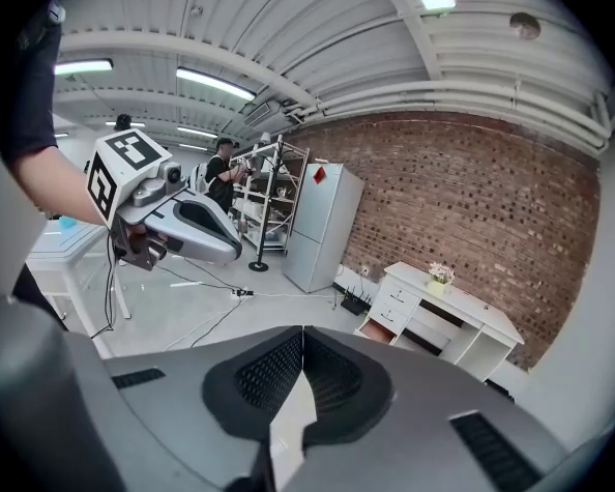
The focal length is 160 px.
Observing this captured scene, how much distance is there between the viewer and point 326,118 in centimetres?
237.0

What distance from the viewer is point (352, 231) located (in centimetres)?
214.1

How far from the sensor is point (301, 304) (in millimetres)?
1729

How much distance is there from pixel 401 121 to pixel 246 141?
5506 millimetres

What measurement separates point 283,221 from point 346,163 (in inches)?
61.12

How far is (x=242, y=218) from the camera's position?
325.0 centimetres

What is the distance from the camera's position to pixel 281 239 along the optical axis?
3092 mm

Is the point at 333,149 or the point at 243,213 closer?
the point at 333,149

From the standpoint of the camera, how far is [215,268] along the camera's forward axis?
76.39 inches

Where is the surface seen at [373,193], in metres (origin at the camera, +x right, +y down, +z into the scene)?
(0.850, -0.685, 1.899)

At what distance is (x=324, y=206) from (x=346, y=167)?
3.211 ft

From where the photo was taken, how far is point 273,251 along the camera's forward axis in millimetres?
3137

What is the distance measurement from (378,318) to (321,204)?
1.289 meters

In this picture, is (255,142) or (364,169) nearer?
(364,169)

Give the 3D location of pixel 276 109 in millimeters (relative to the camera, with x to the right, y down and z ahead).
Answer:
(-582, -2674, 2482)

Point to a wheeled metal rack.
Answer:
(267, 193)

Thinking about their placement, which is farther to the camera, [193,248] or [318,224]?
[318,224]

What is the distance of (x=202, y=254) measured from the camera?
0.481 feet
